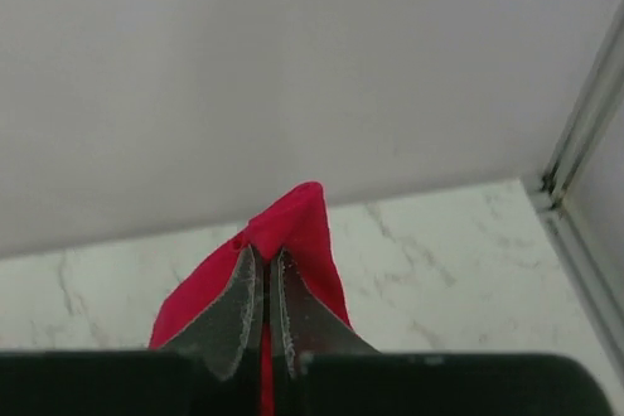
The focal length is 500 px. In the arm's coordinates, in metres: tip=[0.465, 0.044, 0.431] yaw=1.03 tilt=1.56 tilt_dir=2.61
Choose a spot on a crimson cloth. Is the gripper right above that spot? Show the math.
Crimson cloth: pixel (293, 223)
Going straight down, the gripper lands at: (268, 262)
Offset right in the picture ≈ 0.009 m
Offset up in the picture ≈ 0.004 m
Picture right, in the arm's axes = (cos(yaw), sin(yaw)) = (cos(1.03), sin(1.03)) = (0.515, 0.857)
Picture up, in the arm's axes = (-sin(yaw), cos(yaw)) = (-0.857, 0.515)
Move = offset right × picture right + offset up × picture up = 0.009 × (0.515, 0.857) + 0.004 × (-0.857, 0.515) = (0.001, 0.010) m
New position = tip + move = (0.465, 0.044) + (0.001, 0.010) = (0.466, 0.054) m
Length of the move = √(0.001² + 0.010²) = 0.010 m
Lined up (within 0.02 m)? 0.010 < 0.02, so yes
